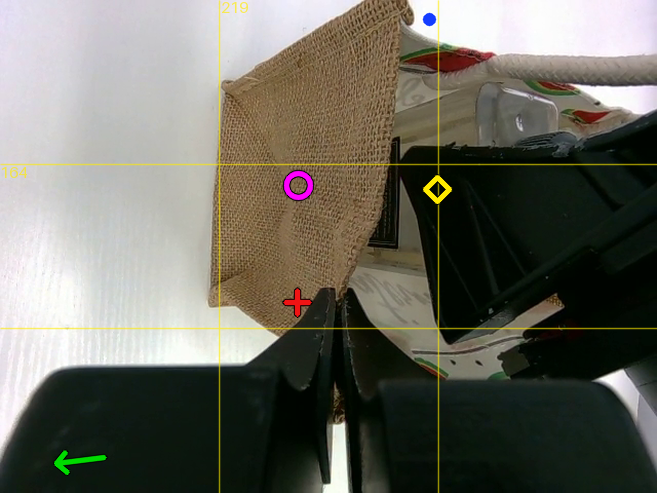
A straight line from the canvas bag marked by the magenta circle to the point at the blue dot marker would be two hundred fifty-one millimetres long.
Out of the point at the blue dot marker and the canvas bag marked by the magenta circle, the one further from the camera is the point at the blue dot marker.
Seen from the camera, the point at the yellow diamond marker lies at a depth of one hundred forty-eight millimetres.
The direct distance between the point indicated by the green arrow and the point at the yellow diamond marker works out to one hundred thirty-eight millimetres.
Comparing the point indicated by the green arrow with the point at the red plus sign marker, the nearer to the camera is the point indicated by the green arrow.
